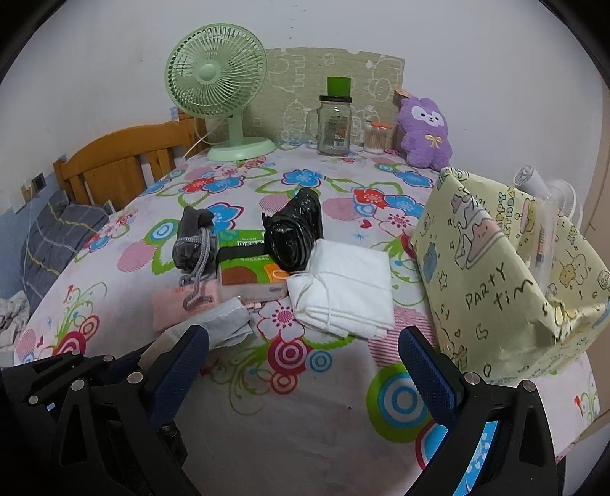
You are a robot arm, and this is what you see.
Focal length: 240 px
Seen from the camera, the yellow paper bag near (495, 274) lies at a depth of 9.0 cm.
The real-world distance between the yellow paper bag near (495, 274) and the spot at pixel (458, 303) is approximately 4.0 cm.
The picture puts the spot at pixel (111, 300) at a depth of 17.8 cm.
